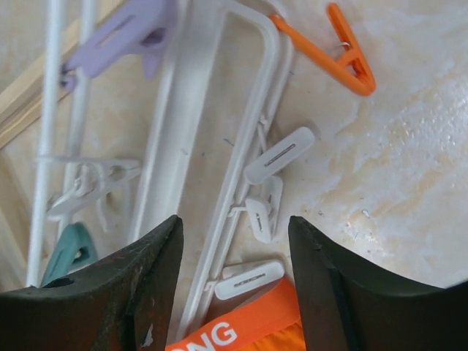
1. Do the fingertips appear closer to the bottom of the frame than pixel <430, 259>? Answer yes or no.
no
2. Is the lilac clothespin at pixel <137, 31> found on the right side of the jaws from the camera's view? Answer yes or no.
no
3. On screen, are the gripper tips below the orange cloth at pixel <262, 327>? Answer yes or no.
no
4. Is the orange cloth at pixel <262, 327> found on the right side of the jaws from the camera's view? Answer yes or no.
yes
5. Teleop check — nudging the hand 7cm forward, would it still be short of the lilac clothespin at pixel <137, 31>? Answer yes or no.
no
